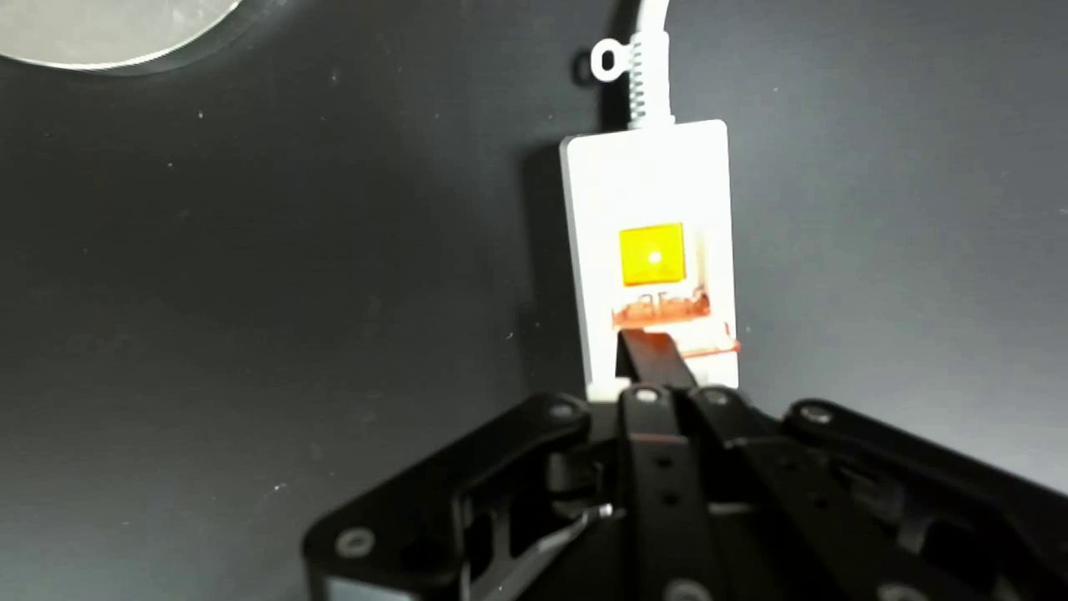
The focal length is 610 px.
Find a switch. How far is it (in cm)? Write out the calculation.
Pixel: (652, 259)
Edge pixels: (621, 257), (684, 251)
Apparent span = √((684 - 621)² + (257 - 251)²) = 63 px
Physical span ≈ 2.0 cm
Distance from the camera = focal length × physical span / apparent span = 610 × 2.0 / 63 = 19.4 cm
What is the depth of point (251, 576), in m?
0.26
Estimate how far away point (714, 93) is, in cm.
22.1
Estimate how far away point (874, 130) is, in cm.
22.8
